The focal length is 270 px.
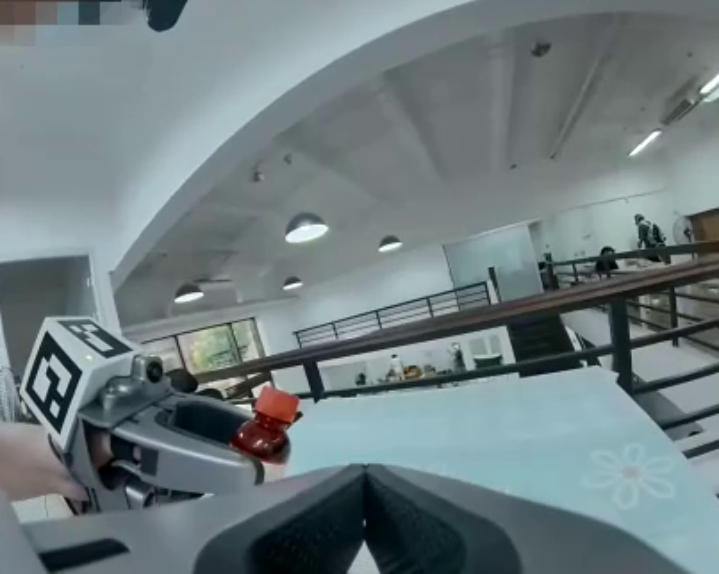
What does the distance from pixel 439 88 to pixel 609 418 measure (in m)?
4.128

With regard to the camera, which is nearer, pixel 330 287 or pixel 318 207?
pixel 318 207

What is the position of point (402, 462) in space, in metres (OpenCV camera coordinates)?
(0.096, 0.388, 0.516)

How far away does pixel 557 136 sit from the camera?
4501 millimetres

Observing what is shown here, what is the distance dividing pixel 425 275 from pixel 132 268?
6028 mm

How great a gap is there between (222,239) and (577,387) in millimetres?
6199

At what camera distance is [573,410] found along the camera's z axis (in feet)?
1.609

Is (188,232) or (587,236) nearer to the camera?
(188,232)

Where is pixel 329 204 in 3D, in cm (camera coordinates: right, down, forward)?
(-66.9, -185.0, 594.3)

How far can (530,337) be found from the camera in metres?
4.696

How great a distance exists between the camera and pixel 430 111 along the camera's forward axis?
3.708m

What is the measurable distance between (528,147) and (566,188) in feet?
4.949

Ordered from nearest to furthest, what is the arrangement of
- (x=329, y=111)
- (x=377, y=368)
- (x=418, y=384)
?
(x=418, y=384)
(x=329, y=111)
(x=377, y=368)

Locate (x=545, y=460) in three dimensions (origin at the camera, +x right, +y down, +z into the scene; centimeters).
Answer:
(34.9, 31.3, 37.6)

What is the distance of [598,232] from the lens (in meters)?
5.329

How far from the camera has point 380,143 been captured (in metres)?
4.341

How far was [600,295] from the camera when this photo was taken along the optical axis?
73.3 centimetres

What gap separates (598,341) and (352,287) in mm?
5791

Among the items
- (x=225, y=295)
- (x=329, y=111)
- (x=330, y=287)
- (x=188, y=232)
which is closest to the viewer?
(x=329, y=111)

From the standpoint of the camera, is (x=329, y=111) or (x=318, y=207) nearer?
(x=329, y=111)

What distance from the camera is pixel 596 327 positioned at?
3.385m

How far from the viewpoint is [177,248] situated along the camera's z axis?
492.7 centimetres

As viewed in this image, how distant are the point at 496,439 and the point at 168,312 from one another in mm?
6248
